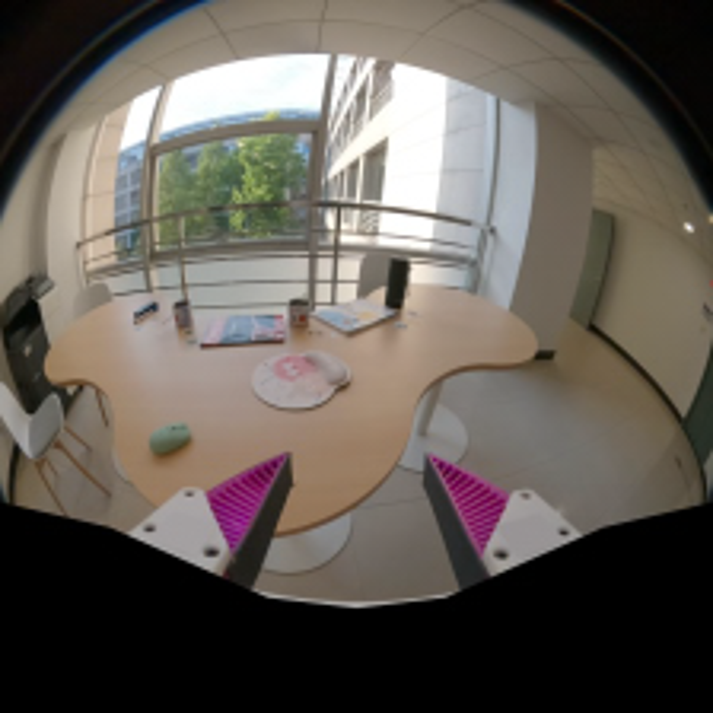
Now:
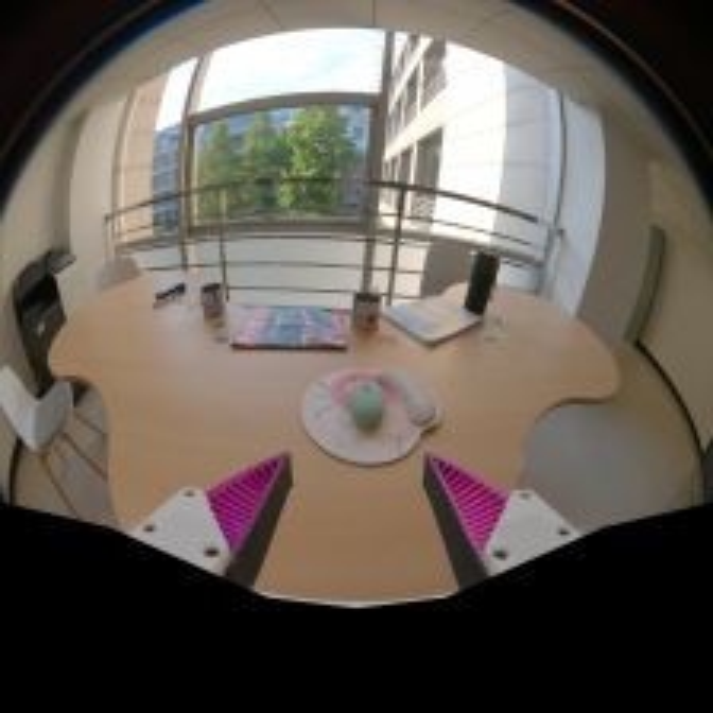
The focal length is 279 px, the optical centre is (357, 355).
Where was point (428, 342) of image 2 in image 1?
[347, 332]
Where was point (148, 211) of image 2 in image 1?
[115, 238]
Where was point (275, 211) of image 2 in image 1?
[228, 232]
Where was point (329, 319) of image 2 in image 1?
[272, 322]
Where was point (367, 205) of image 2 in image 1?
[310, 224]
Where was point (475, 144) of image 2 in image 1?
[411, 157]
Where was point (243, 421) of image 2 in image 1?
[212, 391]
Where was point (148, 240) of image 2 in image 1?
[116, 266]
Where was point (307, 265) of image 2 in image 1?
[258, 282]
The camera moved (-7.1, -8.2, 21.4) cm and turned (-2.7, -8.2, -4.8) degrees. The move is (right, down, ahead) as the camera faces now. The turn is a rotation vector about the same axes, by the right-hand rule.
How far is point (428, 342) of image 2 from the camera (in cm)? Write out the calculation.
Match in image 1: (347, 332)
Lens distortion: small
With the camera's turn undone = (347, 332) rotated by (2.7, 8.2, 4.8) degrees = (390, 319)
Shift in x = 390 - 428 = -38 px
Pixels from centre = 390 - 357 = 33 px
Depth = (focal length * move right - pixels from centre * move ahead) / shift = (279 * (-7.1) - 33 * 21.4) / (-38) = (-1980.9 - 706.2) / (-38) = -2687.1 / (-38) = 70.7 cm
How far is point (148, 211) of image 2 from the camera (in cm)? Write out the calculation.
Match in image 1: (115, 238)
Lens distortion: too large to triangulate
Depth: about 167.8 cm
